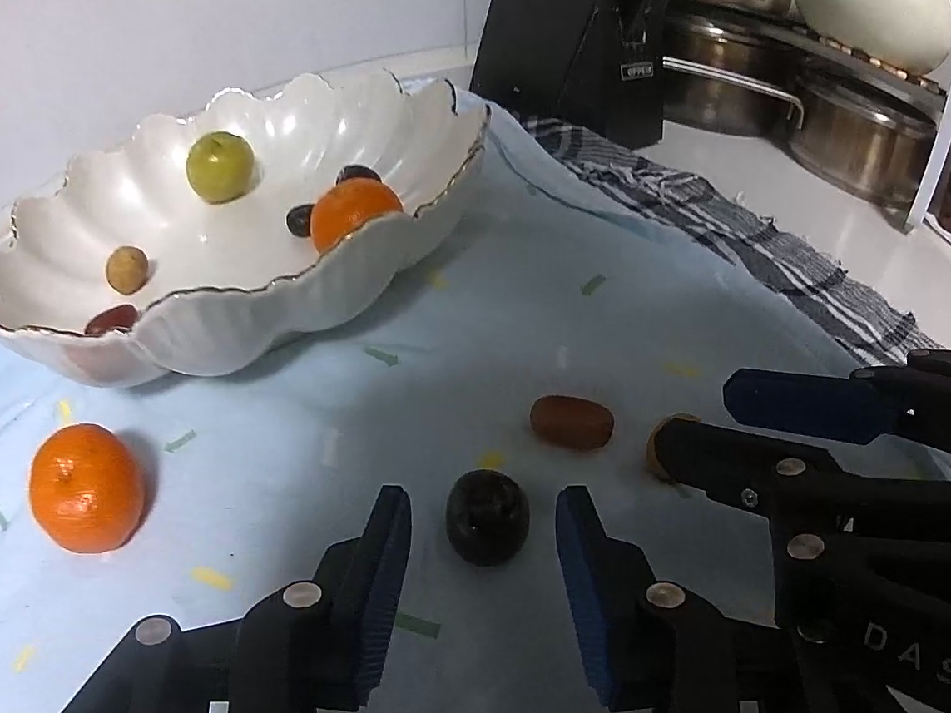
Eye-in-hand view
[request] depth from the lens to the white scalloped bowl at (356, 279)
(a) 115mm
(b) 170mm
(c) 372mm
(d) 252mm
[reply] b
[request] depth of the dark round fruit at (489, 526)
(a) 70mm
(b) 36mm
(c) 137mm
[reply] c
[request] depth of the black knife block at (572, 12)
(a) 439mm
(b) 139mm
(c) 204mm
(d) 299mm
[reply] d
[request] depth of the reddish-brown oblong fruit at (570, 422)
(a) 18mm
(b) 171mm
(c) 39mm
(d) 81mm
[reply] b
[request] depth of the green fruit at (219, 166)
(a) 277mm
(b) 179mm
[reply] a
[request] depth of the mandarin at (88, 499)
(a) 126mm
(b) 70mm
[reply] a
